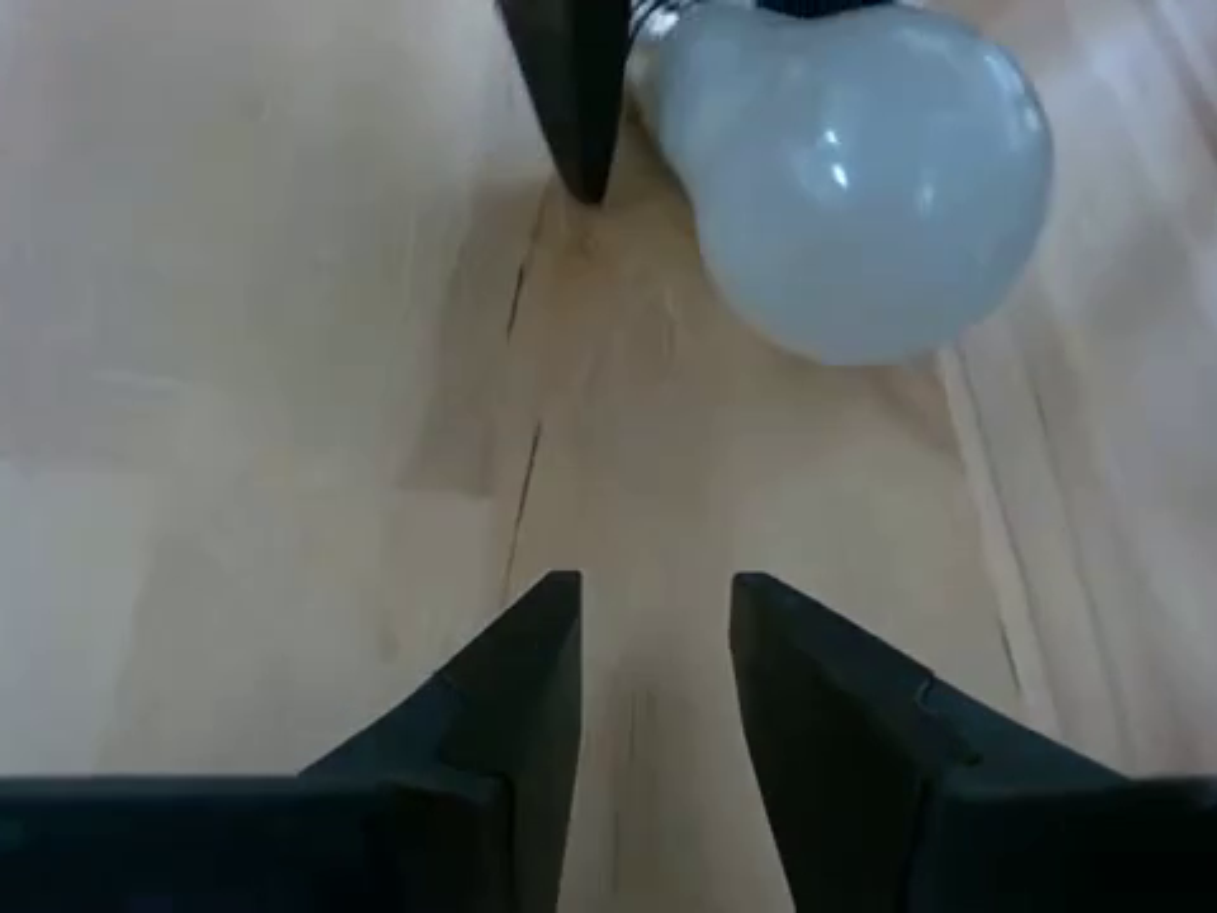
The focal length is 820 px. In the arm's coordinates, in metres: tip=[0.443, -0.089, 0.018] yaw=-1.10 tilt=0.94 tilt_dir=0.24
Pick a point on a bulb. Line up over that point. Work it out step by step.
Bulb: pixel (850, 130)
Where the gripper would land: (621, 647)
Error right in the image ≈ 0.024 m
Error up in the image ≈ 0.070 m
Image right, in the arm's axes = (cos(yaw), sin(yaw)) = (cos(-1.10), sin(-1.10)) = (0.454, -0.891)
Image up, in the arm's axes = (-sin(yaw), cos(yaw)) = (0.891, 0.454)
Move = error right × image right + error up × image up = 0.024 × (0.454, -0.891) + 0.070 × (0.891, 0.454) = (0.073, 0.010) m
Target = tip + move = (0.443, -0.089) + (0.073, 0.010) = (0.516, -0.079) m
Length of the move = √(0.073² + 0.010²) = 0.074 m
Lined up to begin with (within 0.02 m)? 0.074 ≥ 0.02, so no
